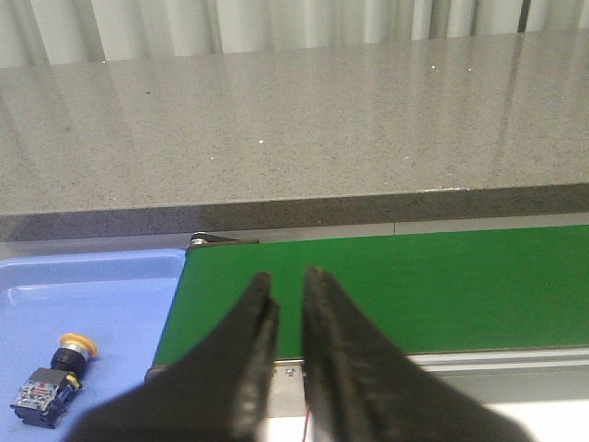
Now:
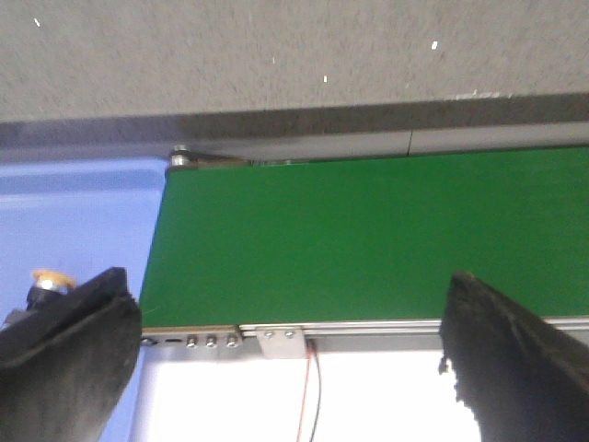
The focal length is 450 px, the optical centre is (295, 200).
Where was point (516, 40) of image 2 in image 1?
[471, 153]
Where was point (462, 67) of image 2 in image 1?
[429, 171]
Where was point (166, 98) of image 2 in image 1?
[191, 194]
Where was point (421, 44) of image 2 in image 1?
[396, 157]
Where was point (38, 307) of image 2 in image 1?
[61, 366]
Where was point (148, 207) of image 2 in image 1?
[166, 289]
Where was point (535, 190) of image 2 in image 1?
[496, 257]
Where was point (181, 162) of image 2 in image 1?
[200, 242]
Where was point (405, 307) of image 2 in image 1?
hidden
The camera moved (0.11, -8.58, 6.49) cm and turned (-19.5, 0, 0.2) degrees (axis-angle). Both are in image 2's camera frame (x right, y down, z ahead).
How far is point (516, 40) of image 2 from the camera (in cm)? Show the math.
In image 1: (471, 153)
Lens distortion: small
Without the rotation = (471, 153) rotated by (19.5, 0, -0.2) degrees = (488, -15)
Disparity in y = -15 − 40 = -55 px
Pixels from centre = -15 − 200 = -215 px
Depth = (focal length × move down − pixels from centre × move ahead) ÷ disparity = (450 × (-8.58) − (-215) × 6.49) ÷ (-55) = (-3861 − (-1395.35)) ÷ (-55) = -2465.65 ÷ (-55) = 44.8 cm
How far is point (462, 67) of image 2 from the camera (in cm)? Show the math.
In image 1: (429, 171)
Lens distortion: small
Without the rotation = (429, 171) rotated by (19.5, 0, -0.2) degrees = (440, 7)
Disparity in y = 7 − 67 = -60 px
Pixels from centre = 7 − 200 = -193 px
Depth = (focal length × move down − pixels from centre × move ahead) ÷ disparity = (450 × (-8.58) − (-193) × 6.49) ÷ (-60) = (-3861 − (-1252.57)) ÷ (-60) = -2608.43 ÷ (-60) = 43.5 cm
